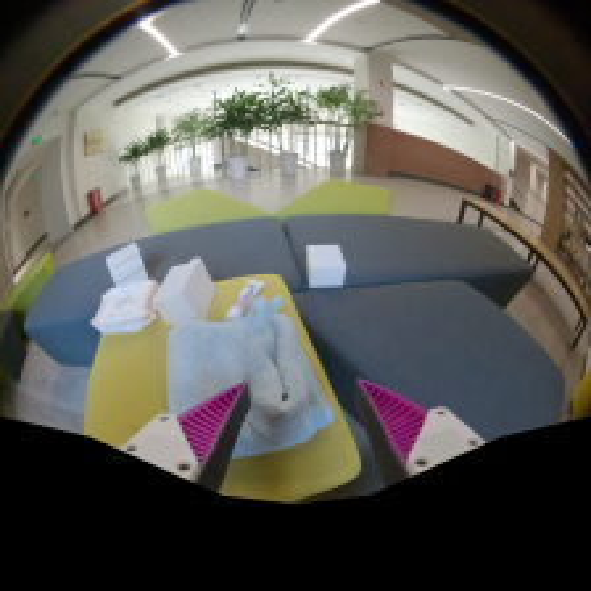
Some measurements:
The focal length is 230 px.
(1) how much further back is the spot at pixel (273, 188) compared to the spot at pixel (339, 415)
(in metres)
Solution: 2.76 metres.
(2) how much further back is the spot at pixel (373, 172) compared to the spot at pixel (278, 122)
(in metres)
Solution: 0.86 metres.
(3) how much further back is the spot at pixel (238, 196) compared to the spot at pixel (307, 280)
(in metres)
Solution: 2.22 metres.
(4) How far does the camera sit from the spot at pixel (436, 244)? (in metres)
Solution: 0.74 metres.
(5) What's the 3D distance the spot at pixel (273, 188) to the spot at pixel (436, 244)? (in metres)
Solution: 2.78 metres.
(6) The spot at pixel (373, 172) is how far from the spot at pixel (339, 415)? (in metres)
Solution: 4.82 metres.
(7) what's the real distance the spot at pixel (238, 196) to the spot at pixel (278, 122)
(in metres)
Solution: 1.78 metres.
